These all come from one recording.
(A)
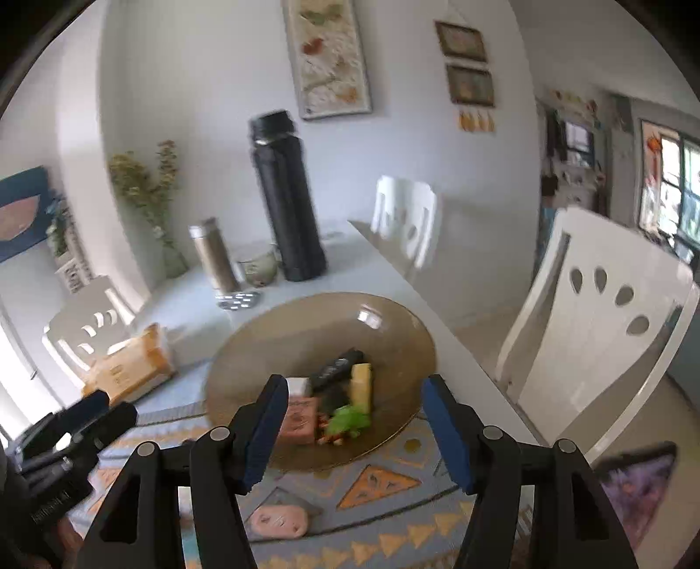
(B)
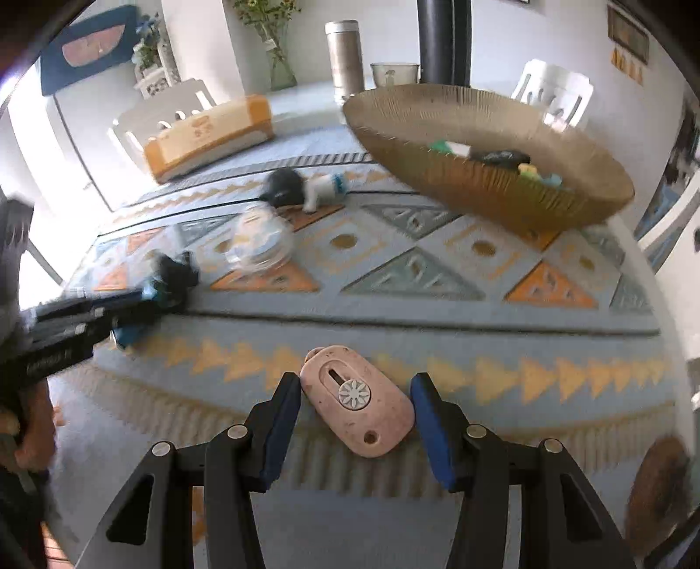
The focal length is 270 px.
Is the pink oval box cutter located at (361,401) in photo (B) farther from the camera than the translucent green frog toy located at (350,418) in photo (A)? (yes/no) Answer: no
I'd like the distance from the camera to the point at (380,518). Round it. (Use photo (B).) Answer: 9cm
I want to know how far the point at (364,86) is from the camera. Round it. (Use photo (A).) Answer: 73cm
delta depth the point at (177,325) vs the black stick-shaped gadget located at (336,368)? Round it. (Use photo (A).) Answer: 20cm
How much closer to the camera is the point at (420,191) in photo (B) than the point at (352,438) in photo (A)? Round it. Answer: 8cm
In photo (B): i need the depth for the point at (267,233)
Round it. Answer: 18cm
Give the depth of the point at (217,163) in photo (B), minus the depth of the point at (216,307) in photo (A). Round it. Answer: -28cm
